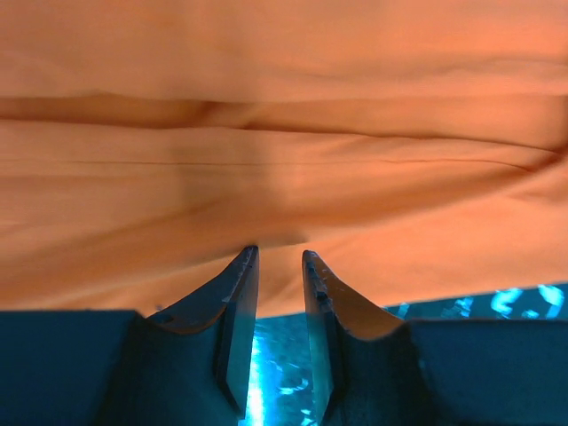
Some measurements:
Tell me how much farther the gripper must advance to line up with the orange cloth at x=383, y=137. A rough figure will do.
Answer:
0.05m.
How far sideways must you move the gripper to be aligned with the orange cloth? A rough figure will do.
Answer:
Right by 0.05m.
